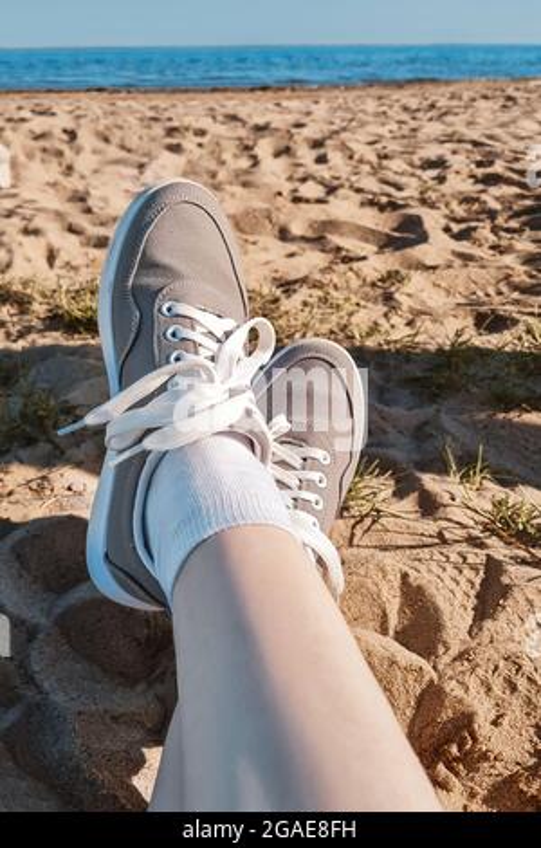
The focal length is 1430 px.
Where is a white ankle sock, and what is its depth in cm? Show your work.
Location: (206, 500)
Opposite edges: (148, 543), (258, 460)
Size in pixels = sqrt((258 - 148)^2 + (543 - 460)^2) = 138 px
True size ≈ 6.4 cm
Depth = focal length * true size / size in pixels = 1430 * 6.4 / 138 = 66.3 cm
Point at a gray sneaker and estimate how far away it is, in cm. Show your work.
Location: (148, 340)
Opposite edges: (109, 596), (184, 181)
Size in pixels = sqrt((184 - 109)^2 + (596 - 181)^2) = 422 px
True size ≈ 27.0 cm
Depth = focal length * true size / size in pixels = 1430 * 27.0 / 422 = 91.5 cm
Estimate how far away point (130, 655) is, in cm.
75.3
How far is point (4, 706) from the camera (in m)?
0.71
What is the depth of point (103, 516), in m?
0.76
